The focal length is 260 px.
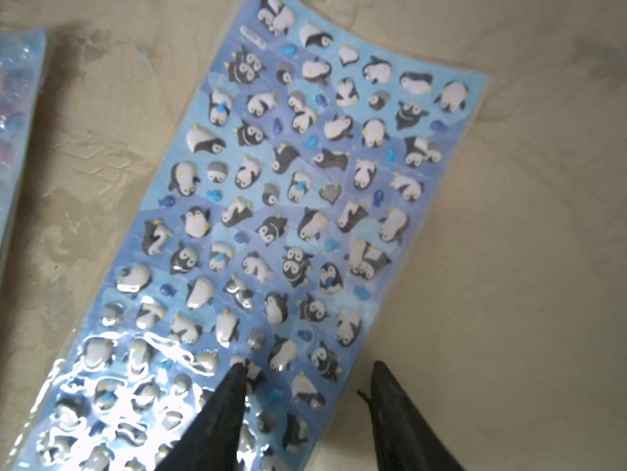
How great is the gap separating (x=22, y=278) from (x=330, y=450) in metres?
0.144

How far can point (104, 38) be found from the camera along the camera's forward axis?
11.5 cm

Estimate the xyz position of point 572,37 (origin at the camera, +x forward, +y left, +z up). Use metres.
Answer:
(0.104, -0.100, 0.071)

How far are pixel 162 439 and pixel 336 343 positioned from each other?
0.075m

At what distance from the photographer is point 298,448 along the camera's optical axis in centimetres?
9.9

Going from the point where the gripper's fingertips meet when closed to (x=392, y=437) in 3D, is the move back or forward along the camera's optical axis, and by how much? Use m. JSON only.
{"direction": "back", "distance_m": 0.021}

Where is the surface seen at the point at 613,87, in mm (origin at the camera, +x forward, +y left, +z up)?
(102, -113, 52)

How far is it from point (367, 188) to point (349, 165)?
0.036 ft

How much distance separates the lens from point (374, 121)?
104 mm

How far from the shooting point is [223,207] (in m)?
0.103

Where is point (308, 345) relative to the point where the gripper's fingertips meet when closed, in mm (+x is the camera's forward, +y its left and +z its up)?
(5, 0, 11)

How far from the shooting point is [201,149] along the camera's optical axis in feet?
0.340

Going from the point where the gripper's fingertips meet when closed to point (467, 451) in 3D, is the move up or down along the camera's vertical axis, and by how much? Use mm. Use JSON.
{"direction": "down", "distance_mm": 23}

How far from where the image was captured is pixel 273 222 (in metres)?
0.103

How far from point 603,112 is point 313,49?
11.2 cm

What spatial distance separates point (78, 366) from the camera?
0.100 metres

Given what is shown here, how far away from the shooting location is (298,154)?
10.4 centimetres

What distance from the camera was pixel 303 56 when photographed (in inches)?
4.17

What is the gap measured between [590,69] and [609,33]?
0.050 ft

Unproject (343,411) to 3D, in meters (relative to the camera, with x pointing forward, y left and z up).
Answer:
(0.100, -0.011, -0.061)

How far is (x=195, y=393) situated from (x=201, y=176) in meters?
0.079

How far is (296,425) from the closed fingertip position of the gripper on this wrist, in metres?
0.017
